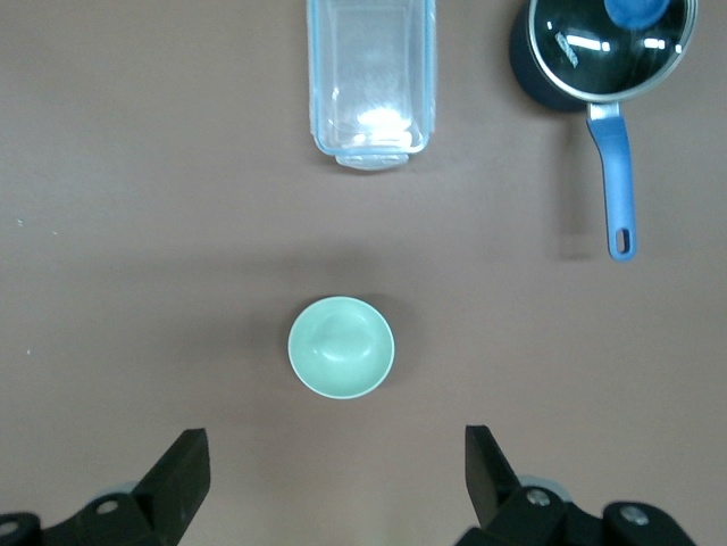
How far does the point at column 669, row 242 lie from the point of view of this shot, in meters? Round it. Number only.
0.57
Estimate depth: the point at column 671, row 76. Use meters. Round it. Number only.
0.54
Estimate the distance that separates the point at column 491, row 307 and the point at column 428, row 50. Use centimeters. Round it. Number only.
33
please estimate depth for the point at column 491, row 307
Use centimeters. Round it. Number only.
59
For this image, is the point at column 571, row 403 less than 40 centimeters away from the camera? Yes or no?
No
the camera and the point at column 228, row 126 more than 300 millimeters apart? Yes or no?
Yes
